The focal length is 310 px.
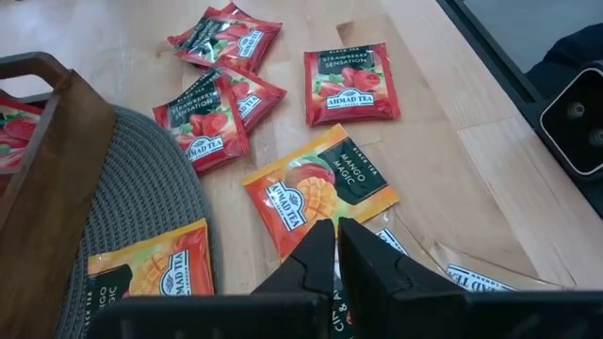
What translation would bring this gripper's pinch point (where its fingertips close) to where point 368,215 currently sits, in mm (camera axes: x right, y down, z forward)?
(26, 4, 61)

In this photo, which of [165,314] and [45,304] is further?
[45,304]

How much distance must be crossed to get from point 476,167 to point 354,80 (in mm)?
100

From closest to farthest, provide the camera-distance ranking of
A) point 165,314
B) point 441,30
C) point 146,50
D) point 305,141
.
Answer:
1. point 165,314
2. point 305,141
3. point 441,30
4. point 146,50

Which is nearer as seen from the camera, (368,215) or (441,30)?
(368,215)

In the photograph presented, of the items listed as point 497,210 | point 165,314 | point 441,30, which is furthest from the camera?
point 441,30

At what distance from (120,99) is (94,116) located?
0.146ft

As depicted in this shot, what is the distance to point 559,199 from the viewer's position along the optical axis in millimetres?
163

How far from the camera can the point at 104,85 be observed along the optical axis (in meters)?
0.274

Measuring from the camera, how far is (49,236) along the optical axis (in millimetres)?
180

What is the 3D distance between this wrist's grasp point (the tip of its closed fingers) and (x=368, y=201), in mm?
70

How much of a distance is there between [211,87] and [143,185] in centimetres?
8.9

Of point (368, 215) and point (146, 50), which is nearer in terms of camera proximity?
point (368, 215)

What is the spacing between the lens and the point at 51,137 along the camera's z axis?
188 millimetres

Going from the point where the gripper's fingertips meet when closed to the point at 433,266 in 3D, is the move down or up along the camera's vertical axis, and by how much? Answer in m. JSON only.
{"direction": "down", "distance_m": 0.028}

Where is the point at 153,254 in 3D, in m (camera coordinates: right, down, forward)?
(-0.089, 0.048, 0.178)

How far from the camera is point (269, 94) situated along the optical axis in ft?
0.735

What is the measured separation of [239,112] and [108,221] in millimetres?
114

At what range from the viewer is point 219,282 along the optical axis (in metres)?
0.168

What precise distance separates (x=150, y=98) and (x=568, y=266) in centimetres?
30.0

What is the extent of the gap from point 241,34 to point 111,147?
0.142 metres

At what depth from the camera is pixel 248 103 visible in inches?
8.85

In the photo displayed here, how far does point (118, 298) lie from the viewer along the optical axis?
16.7 centimetres

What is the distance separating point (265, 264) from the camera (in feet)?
0.554

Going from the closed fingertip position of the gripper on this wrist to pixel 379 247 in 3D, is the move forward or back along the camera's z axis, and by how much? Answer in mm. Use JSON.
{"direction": "back", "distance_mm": 30}

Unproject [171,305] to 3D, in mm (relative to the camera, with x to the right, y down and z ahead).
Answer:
(-16, 15, 35)

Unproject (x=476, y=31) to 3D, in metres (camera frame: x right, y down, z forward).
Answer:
(0.136, -0.112, 0.239)
